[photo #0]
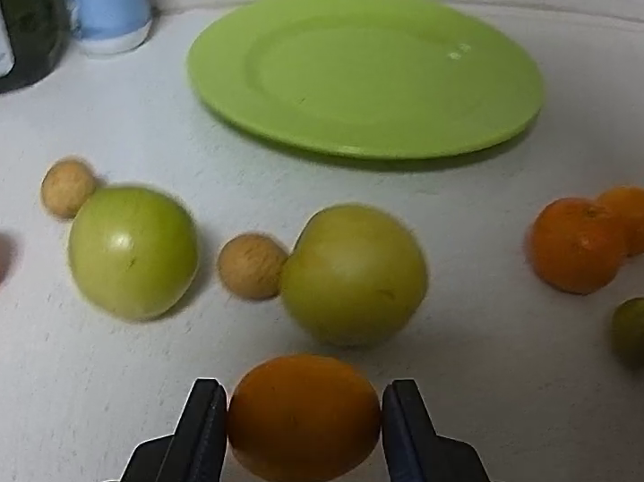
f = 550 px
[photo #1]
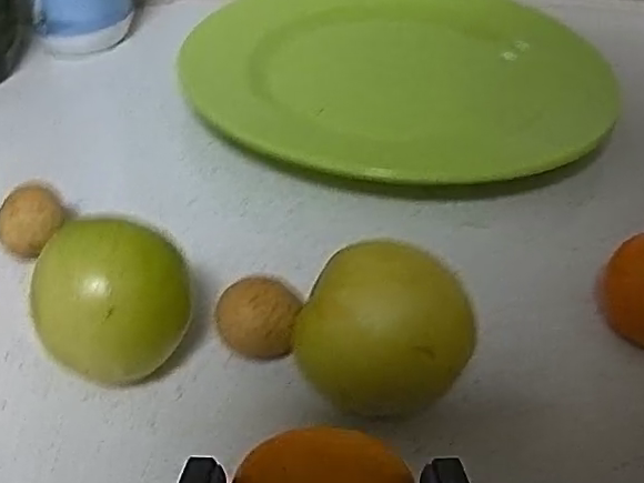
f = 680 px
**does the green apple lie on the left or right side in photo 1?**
left

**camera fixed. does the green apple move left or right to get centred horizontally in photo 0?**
right

